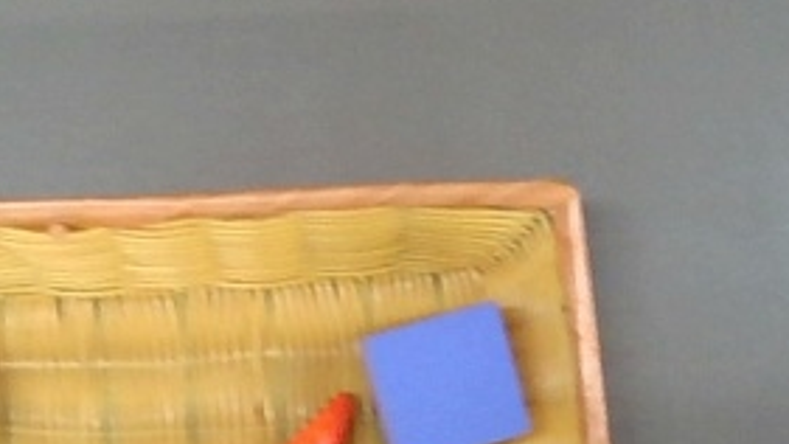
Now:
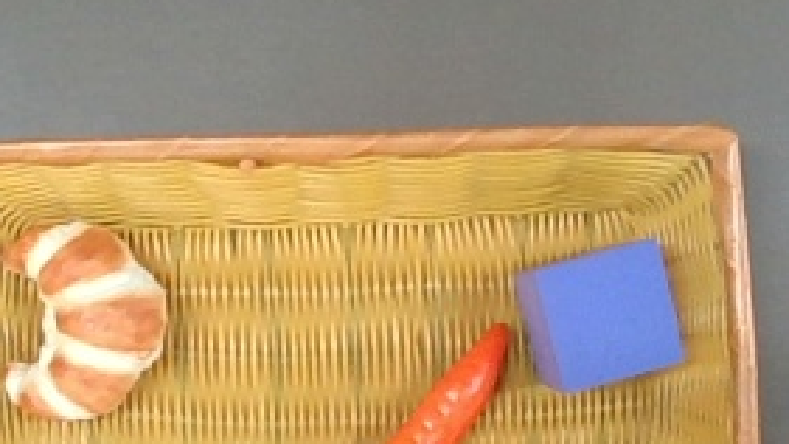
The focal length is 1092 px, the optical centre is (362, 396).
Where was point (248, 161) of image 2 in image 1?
[58, 226]
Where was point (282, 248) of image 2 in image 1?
[111, 316]
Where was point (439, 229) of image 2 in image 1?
[278, 293]
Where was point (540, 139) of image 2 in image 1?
[369, 197]
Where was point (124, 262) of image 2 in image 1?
out of view
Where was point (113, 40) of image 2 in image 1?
out of view
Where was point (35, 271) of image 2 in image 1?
out of view
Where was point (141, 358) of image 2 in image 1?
out of view
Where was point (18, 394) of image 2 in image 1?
out of view
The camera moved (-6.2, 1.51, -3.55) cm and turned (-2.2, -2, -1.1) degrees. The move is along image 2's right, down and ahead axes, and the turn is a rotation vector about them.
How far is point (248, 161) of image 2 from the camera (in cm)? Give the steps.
Match in image 1: (58, 226)
Lens distortion: small
Corrected for the turn = (58, 226) rotated by (2.2, 2, 1.1) degrees = (100, 179)
Parallax in x = 100 - 248 = -148 px
Pixels from centre = 100 - 362 = -262 px
Depth = (focal length * move right - pixels from centre * move ahead) / parallax = (1092 * (-6.2) - (-262) * (-3.55)) / (-148) = (-6770.4 - 930.1) / (-148) = -7700.5 / (-148) = 52.0 cm
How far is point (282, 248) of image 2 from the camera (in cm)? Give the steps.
Match in image 1: (111, 316)
Lens distortion: small
Corrected for the turn = (111, 316) rotated by (2.2, 2, 1.1) degrees = (152, 270)
Parallax in x = 152 - 282 = -130 px
Pixels from centre = 152 - 362 = -210 px
Depth = (focal length * move right - pixels from centre * move ahead) / parallax = (1092 * (-6.2) - (-210) * (-3.55)) / (-130) = (-6770.4 - 745.5) / (-130) = -7515.9 / (-130) = 57.8 cm
